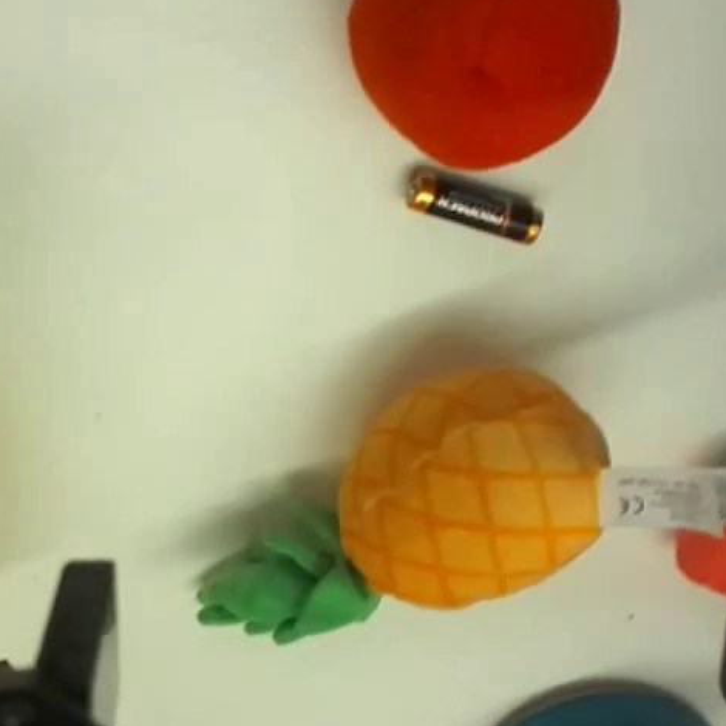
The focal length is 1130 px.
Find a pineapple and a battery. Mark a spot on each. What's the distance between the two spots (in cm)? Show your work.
Pineapple: pixel (470, 487), depth ≈ 38.8 cm
Battery: pixel (474, 207), depth ≈ 40.8 cm
Difference in the image plane ≈ 10.0 cm
Depth difference = 40.8 - 38.8 = 2.0 cm
Distance = √(difference in the image plane² + depth difference²) = √(10.0² + 2.0²) = 10.2 cm
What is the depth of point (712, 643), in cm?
54.1
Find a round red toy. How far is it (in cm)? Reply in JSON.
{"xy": [485, 40], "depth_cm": 31.9}
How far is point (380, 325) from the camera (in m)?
0.448
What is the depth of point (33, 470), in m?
0.475
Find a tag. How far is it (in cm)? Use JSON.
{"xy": [647, 496], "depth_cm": 39.7}
